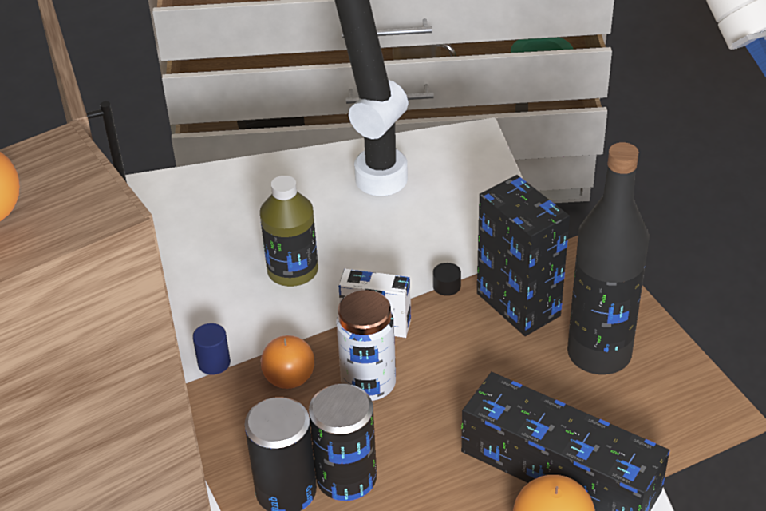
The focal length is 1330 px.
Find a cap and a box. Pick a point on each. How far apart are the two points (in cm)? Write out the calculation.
Cap: pixel (447, 279), depth ≈ 162.8 cm
Box: pixel (521, 254), depth ≈ 150.9 cm
Difference across the image ≈ 8.4 cm
Depth difference = 162.8 - 150.9 = 11.9 cm
Straight-line distance = √(difference across the image² + depth difference²) = √(8.4² + 11.9²) = 14.6 cm
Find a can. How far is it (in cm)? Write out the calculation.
Pixel: (281, 454)
Opposite edges: (249, 458), (312, 451)
Span in pixels = √((312 - 249)² + (458 - 451)²) = 63 px
Physical span ≈ 6.4 cm
Distance from the camera = focal length · physical span / span in pixels = 1330 · 6.4 / 63 = 135.1 cm
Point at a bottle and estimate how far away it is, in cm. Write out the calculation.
Pixel: (289, 235)
Opposite edges: (261, 233), (314, 228)
Span in pixels = √((314 - 261)² + (233 - 228)²) = 53 px
Physical span ≈ 6.5 cm
Distance from the camera = focal length · physical span / span in pixels = 1330 · 6.5 / 53 = 163.1 cm
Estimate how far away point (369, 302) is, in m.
1.461
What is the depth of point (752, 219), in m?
2.725
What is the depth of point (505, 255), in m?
1.540
